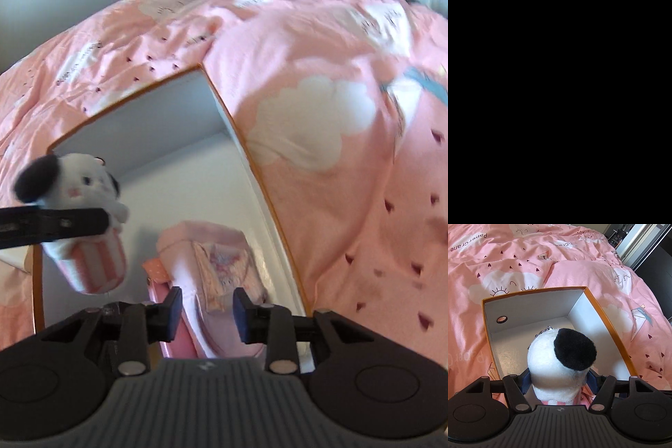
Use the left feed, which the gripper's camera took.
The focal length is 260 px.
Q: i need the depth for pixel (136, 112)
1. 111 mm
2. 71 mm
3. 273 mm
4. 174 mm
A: 3.
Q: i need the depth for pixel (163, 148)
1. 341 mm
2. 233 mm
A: 1.
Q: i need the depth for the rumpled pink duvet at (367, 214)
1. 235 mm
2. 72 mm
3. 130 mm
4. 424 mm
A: 1.
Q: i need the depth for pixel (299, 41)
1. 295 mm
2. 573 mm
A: 1.
